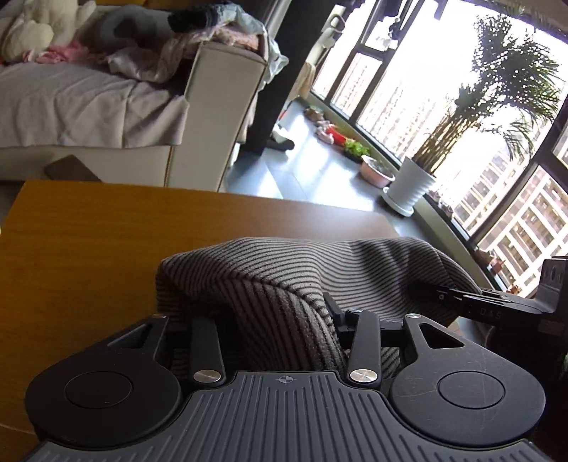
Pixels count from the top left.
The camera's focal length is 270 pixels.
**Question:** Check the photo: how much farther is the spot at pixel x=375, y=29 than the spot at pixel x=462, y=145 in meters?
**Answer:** 0.74 m

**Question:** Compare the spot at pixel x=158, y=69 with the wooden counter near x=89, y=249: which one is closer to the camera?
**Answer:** the wooden counter near x=89, y=249

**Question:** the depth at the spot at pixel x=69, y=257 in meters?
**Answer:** 0.18 m

